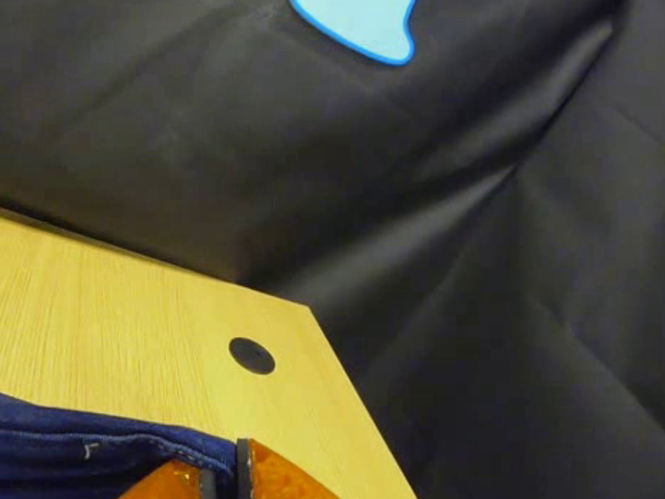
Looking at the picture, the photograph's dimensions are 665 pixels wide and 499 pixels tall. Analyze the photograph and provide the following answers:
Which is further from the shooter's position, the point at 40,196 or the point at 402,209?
the point at 402,209

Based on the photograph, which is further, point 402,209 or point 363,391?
point 363,391

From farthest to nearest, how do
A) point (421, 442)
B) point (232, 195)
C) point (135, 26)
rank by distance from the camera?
point (421, 442), point (232, 195), point (135, 26)

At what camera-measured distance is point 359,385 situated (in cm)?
89.4

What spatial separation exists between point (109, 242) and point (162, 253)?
67 mm

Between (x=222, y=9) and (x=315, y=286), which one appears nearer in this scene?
(x=222, y=9)

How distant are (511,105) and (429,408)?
0.607 m

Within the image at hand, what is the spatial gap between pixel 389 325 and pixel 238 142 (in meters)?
0.524

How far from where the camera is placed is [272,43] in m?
0.409

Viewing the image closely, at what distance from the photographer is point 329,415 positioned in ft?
1.457

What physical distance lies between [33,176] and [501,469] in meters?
0.832

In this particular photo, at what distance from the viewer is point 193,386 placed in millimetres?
355

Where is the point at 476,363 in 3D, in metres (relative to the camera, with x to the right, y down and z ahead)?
(0.265, 0.225, 0.763)

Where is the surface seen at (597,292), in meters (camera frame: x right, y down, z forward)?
(0.441, 0.077, 0.657)

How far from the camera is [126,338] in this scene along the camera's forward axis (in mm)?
355

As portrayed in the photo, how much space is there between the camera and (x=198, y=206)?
490mm

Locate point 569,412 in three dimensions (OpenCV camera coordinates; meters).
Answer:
(0.401, 0.289, 0.626)

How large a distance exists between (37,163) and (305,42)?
305 millimetres

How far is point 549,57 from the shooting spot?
646 mm

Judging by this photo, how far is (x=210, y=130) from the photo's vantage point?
437mm

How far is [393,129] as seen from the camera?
1.858 feet

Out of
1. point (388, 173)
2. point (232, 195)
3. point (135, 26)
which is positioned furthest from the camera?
point (388, 173)

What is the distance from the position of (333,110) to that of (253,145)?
0.344 feet
